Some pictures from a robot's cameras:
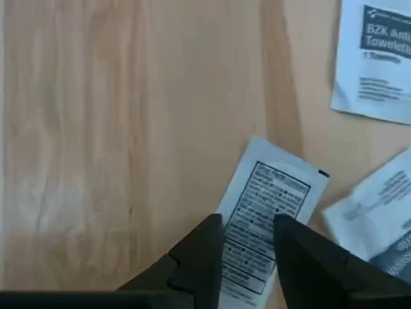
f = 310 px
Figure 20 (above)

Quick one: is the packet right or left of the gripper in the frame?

right

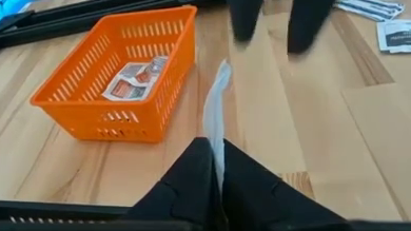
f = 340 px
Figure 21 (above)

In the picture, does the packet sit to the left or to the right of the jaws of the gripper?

left

